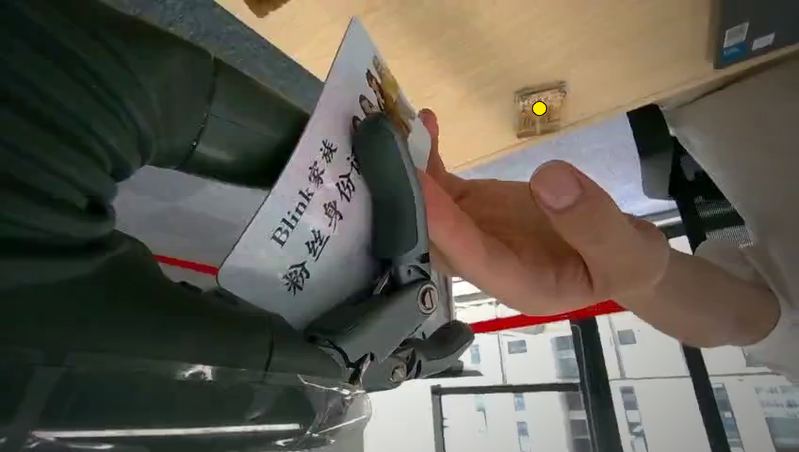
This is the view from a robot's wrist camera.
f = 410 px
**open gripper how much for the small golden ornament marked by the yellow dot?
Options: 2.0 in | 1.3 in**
2.0 in

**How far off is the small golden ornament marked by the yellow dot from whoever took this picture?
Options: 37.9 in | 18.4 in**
18.4 in

